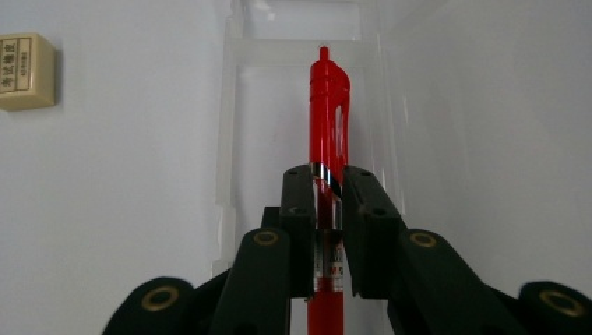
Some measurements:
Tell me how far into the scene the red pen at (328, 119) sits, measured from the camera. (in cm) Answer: Approximately 9.9 cm.
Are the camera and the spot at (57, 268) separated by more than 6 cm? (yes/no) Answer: Yes
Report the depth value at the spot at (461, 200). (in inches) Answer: Estimated at 5.6 in.
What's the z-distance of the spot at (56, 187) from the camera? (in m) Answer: It's about 0.138 m away.
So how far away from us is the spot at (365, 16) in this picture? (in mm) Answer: About 166 mm from the camera.
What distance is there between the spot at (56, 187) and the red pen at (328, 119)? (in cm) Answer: My estimate is 12.9 cm.
